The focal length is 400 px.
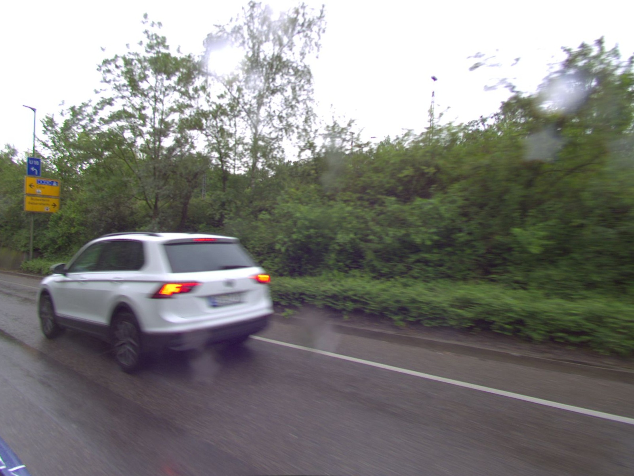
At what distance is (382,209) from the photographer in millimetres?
8530

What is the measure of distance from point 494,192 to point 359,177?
4.13 m

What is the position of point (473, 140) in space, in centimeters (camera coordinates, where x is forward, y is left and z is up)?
(854, -331, 200)

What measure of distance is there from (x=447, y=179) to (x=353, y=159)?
15.1 ft

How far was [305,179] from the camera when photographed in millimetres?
14188

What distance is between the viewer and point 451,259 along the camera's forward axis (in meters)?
7.35

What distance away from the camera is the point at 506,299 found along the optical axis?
17.8 ft

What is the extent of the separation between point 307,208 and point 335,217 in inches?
42.1

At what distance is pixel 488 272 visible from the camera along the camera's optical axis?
6.82 meters

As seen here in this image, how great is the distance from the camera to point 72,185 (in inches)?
802

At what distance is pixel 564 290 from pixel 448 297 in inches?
59.1

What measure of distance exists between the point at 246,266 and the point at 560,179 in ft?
17.6

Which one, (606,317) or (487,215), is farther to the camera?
(487,215)

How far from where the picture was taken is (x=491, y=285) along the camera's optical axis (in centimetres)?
624

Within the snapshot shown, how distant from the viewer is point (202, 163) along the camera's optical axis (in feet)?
41.5

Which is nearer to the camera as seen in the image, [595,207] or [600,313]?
[600,313]

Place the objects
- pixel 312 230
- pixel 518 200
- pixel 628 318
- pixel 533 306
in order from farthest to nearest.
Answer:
pixel 312 230, pixel 518 200, pixel 533 306, pixel 628 318

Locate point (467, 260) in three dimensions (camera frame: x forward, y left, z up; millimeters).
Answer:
(6958, -2595, -384)

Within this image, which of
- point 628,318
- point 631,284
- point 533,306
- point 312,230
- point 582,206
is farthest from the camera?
point 312,230

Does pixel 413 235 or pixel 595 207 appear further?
pixel 413 235

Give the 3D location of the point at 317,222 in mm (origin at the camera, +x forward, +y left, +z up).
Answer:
(8882, -12, 345)

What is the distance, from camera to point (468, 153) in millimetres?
8935

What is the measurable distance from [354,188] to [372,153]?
3.75 feet
